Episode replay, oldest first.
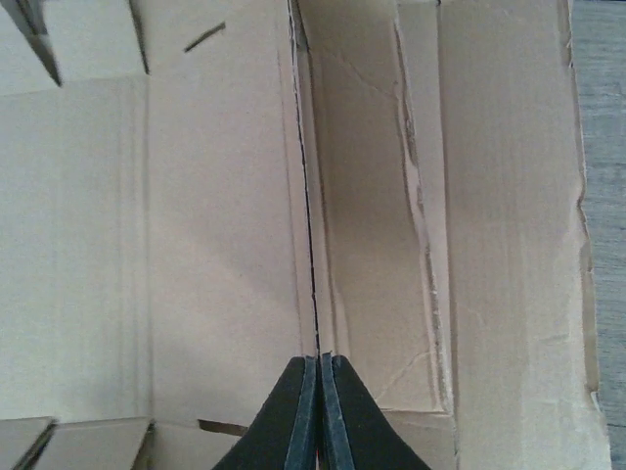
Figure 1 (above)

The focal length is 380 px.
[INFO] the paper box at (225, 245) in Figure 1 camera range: 187 mm.
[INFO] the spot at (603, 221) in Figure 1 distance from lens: 192 mm.
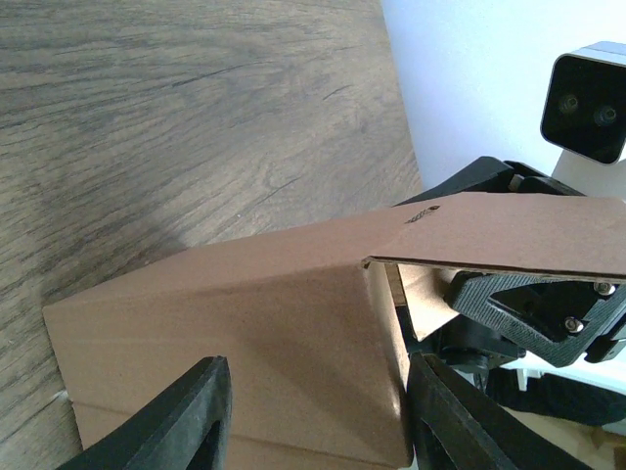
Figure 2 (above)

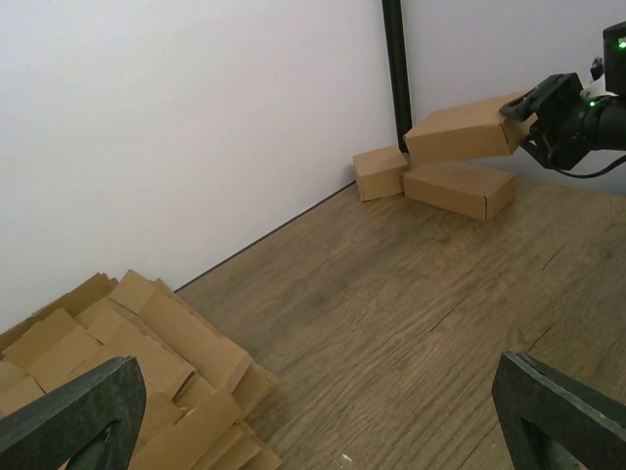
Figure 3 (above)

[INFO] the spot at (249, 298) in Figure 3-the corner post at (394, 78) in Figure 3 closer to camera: The spot at (249, 298) in Figure 3.
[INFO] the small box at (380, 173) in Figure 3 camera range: 773 mm.
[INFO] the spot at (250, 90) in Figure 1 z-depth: 195 mm.
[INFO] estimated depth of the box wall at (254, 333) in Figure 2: 101 mm.
